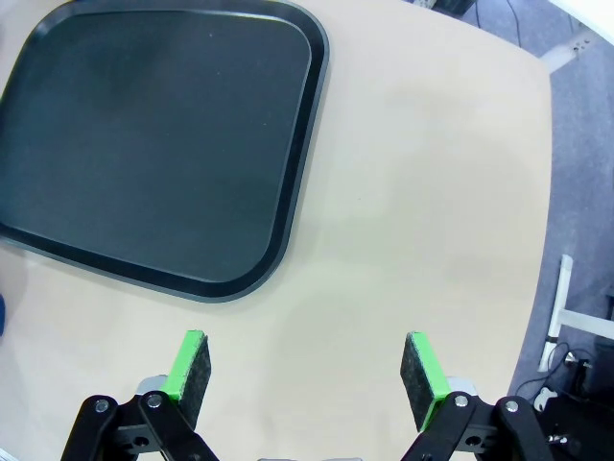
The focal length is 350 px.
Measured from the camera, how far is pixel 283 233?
0.264 metres

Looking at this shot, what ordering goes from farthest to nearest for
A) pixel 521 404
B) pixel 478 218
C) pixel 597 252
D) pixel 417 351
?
pixel 597 252 > pixel 478 218 > pixel 417 351 > pixel 521 404

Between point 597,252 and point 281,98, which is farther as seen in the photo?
point 597,252

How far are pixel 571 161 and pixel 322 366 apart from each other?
1.583 metres

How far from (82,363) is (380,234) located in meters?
0.299

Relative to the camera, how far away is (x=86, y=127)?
0.265 meters

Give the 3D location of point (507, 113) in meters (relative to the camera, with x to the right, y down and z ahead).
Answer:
(0.199, -0.124, 0.292)

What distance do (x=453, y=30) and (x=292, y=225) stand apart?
0.856ft

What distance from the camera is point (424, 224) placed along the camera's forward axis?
283mm

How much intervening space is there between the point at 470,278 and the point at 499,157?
0.118 m

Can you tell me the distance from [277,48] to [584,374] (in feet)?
5.758

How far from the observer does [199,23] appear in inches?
10.68

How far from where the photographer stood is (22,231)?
25.9 cm

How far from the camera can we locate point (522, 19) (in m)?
1.227

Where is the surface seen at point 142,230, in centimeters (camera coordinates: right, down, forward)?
(-13.7, -0.6, 26.6)

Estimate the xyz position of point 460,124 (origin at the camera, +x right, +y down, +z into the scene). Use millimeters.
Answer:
(141, -105, 287)

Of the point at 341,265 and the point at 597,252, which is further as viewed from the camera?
the point at 597,252

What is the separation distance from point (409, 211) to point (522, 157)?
141mm

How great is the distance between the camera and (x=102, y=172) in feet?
0.870

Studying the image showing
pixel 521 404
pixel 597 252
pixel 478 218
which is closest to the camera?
pixel 521 404

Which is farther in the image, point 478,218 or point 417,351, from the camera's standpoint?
point 478,218

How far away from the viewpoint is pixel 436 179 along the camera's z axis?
0.934 ft

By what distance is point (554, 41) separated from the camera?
1.237 meters
